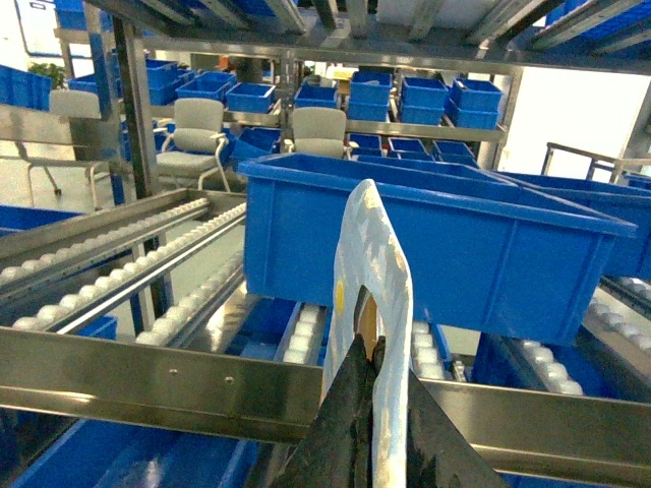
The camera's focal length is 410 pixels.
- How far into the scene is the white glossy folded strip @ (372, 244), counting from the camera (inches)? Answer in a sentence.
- The camera is separated from the white glossy folded strip @ (372, 244) by 4.2 inches.
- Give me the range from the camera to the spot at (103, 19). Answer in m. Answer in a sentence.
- From where the picture was taken, the spot at (103, 19) is about 1.034 meters away.
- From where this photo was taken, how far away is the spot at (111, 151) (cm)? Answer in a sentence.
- In camera coordinates, the spot at (111, 151) has a depth of 113.6 centimeters.
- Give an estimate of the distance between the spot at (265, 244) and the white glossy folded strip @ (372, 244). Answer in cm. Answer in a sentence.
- The distance separating the spot at (265, 244) and the white glossy folded strip @ (372, 244) is roughly 42.7 centimeters.
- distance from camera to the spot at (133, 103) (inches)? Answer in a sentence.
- The spot at (133, 103) has a depth from the camera of 41.4 inches.
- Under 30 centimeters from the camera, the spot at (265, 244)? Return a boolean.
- False
